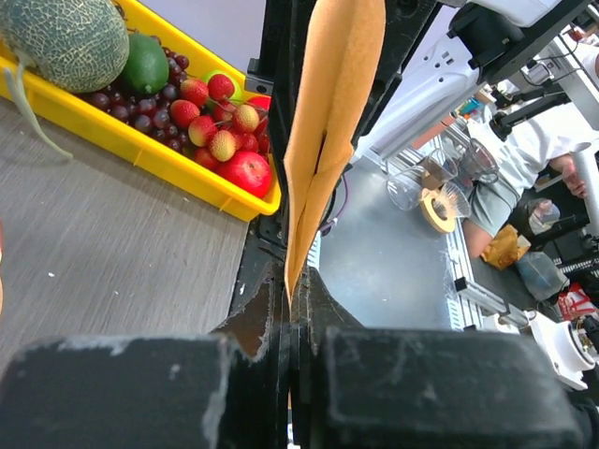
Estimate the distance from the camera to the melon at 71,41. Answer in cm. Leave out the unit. 35.2
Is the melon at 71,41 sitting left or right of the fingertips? left
